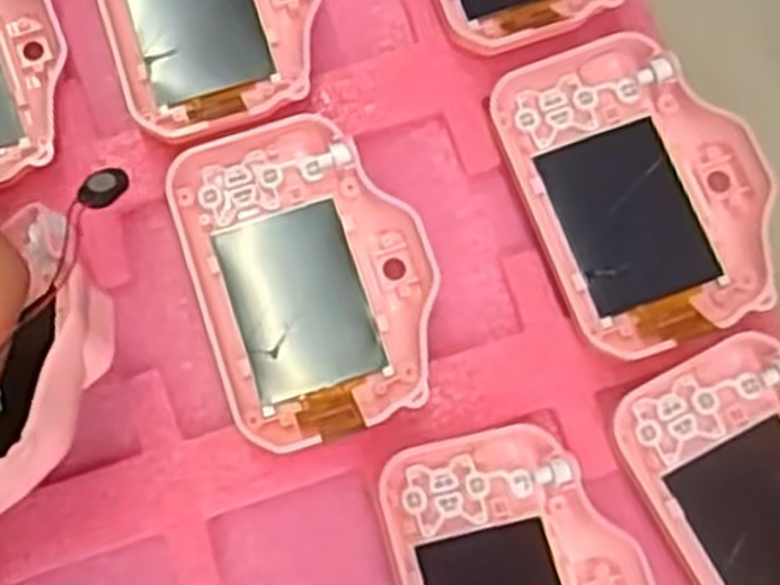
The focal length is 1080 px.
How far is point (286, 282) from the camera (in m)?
0.283
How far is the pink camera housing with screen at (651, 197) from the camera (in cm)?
29.2
